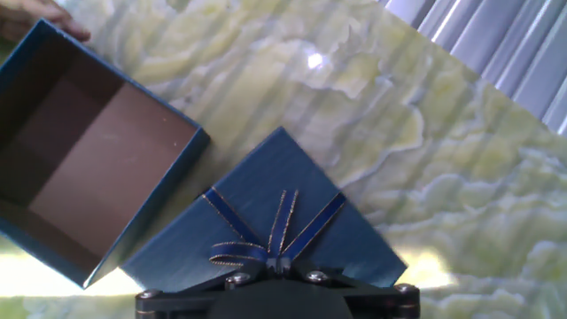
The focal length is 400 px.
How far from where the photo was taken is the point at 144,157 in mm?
366

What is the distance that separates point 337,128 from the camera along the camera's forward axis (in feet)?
1.259

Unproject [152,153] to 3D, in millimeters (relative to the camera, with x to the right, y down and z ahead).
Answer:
(-122, -2, 367)

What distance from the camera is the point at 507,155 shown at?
0.398m

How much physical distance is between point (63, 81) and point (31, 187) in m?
0.099

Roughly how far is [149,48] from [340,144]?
0.201m

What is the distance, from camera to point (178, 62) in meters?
0.375

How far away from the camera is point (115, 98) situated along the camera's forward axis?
36.8 cm

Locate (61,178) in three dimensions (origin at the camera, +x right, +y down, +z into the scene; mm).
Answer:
(-200, 20, 358)

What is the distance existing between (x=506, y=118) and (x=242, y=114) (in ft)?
0.858

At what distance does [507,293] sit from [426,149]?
159 mm

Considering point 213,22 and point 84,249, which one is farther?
point 213,22

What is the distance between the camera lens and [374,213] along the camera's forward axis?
0.381 m

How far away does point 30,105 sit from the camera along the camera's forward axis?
1.166 ft

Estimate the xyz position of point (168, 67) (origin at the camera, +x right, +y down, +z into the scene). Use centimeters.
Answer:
(-10.9, -8.2, 37.3)

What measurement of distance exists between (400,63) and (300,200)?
25.1 cm

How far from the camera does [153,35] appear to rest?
37.4 centimetres

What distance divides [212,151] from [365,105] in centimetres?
15.3

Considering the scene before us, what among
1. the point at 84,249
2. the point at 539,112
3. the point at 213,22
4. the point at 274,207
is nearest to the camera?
the point at 274,207

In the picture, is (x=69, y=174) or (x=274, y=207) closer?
(x=274, y=207)

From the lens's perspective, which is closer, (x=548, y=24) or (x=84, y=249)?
(x=84, y=249)

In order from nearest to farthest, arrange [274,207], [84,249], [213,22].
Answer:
[274,207], [84,249], [213,22]

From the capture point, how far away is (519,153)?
1.309 ft
